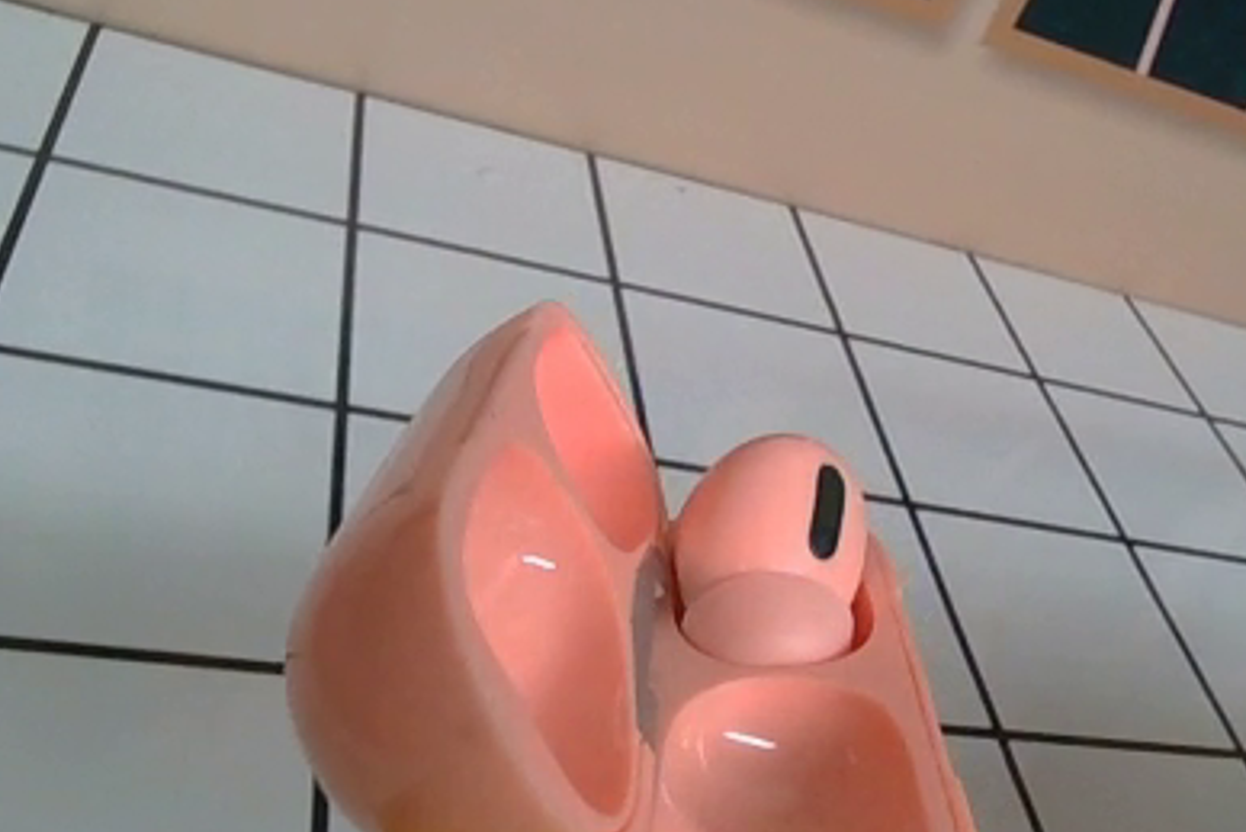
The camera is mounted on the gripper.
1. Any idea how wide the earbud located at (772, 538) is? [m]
roughly 0.015 m
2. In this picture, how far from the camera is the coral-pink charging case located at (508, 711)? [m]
Roughly 0.063 m from the viewpoint.
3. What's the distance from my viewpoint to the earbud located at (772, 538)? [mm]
I'd estimate 91 mm.
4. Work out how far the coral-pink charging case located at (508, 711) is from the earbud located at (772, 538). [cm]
Roughly 3.2 cm in a straight line.
